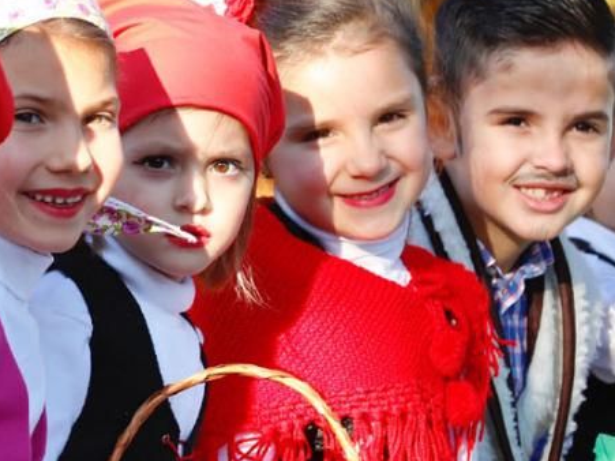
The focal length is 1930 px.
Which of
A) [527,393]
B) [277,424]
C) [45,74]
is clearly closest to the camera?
[45,74]

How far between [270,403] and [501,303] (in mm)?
474

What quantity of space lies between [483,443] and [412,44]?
507mm

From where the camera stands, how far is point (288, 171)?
2239 mm

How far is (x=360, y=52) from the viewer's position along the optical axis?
222cm

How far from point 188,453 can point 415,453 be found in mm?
269

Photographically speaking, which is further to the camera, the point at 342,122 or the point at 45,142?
the point at 342,122

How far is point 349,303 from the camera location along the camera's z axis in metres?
2.23

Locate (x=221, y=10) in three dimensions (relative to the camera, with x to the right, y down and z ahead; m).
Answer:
(-0.10, -0.25, 2.18)

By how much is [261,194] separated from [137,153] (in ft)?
1.89

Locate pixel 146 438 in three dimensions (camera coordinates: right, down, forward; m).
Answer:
(-0.16, 0.21, 1.95)

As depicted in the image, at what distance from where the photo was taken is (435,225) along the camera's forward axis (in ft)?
8.15

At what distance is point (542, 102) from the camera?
243cm

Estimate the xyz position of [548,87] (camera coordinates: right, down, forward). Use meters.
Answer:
(0.30, -0.18, 2.43)

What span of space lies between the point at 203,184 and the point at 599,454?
2.40 ft

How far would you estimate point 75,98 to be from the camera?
5.83 feet

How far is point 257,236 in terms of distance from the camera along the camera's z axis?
7.36ft

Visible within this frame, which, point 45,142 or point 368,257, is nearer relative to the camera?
point 45,142

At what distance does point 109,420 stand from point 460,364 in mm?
511

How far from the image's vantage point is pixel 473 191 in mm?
2467

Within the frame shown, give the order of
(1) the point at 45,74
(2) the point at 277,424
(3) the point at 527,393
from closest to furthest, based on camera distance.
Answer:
1. (1) the point at 45,74
2. (2) the point at 277,424
3. (3) the point at 527,393

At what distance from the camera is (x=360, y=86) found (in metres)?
2.21
